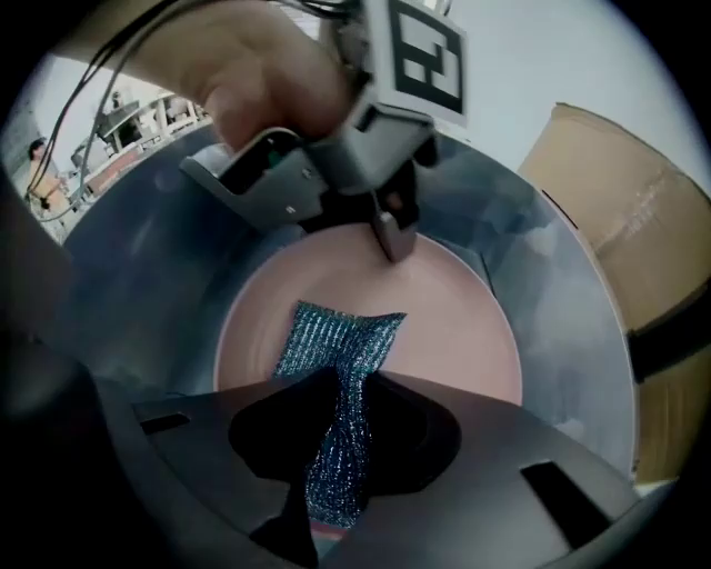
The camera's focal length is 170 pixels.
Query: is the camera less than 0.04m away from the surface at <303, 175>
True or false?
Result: False
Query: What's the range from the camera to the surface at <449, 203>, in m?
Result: Approximately 0.181m
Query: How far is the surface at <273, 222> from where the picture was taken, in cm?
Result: Approximately 8.2cm
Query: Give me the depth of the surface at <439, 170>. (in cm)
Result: Approximately 15.2cm
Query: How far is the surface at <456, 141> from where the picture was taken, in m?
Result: Approximately 0.121m
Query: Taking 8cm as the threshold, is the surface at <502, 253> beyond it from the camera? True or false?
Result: True
